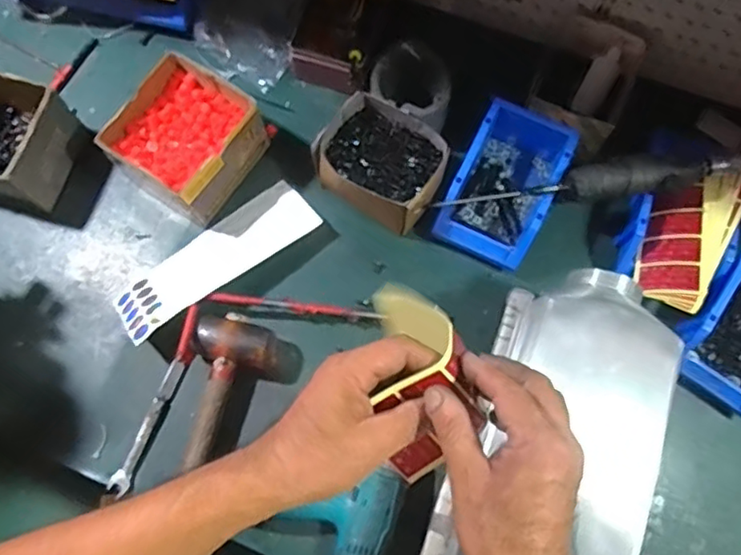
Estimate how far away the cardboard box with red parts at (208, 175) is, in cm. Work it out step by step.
Edge pixels: (132, 95), (242, 182)
Physical size ~ 17.5 cm
Size in the image = sqrt((242 - 132)**2 + (182 - 95)**2) = 140 px
Focal length ~ 600 px
Depth = focal length * physical size / size in the image = 600 * 17.5 / 140 = 75.0 cm
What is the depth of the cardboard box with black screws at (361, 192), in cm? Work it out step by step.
Edge pixels: (325, 126), (433, 198)
Physical size ~ 16.2 cm
Size in the image = sqrt((433 - 325)**2 + (198 - 126)**2) = 130 px
Depth = focal length * physical size / size in the image = 600 * 16.2 / 130 = 74.8 cm
